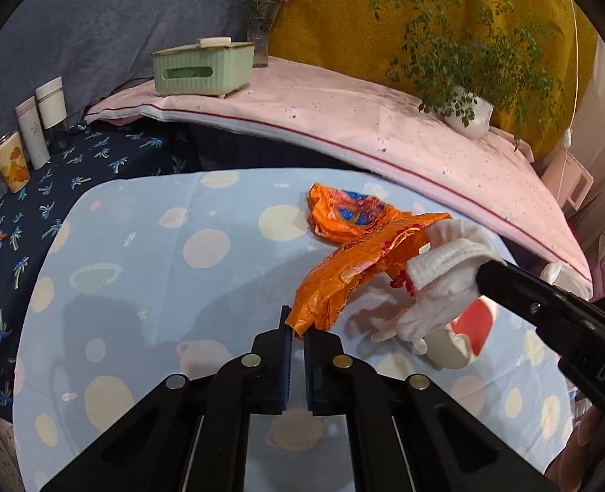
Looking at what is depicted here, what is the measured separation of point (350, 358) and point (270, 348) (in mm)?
30

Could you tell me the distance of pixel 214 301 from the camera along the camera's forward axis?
0.191m

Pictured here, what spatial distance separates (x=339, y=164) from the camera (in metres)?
0.356

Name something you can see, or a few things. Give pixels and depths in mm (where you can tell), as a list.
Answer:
- green box (202, 70): 344 mm
- potted plant (469, 112): 492 mm
- orange bag (353, 269): 115 mm
- bench (144, 244): 218 mm
- pink-covered shelf (337, 112)
- crumpled wrapper (345, 216)

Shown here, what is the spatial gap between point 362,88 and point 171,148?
0.603 meters

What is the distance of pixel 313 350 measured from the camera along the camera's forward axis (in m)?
0.083

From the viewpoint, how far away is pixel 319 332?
0.093 metres

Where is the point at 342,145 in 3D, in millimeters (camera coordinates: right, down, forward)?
(58, -148, 338)

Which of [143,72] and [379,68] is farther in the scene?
[379,68]

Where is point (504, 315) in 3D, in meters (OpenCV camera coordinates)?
(0.248, 0.084, 0.217)

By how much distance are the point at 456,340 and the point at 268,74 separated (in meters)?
0.790

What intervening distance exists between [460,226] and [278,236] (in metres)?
0.167

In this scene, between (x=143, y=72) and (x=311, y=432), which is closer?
(x=311, y=432)

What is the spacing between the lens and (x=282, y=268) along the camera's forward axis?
0.221m

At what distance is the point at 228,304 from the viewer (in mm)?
191

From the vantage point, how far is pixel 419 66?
0.451m

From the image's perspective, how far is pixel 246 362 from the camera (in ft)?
0.249

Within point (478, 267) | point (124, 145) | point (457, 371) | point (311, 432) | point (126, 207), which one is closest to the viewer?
point (478, 267)
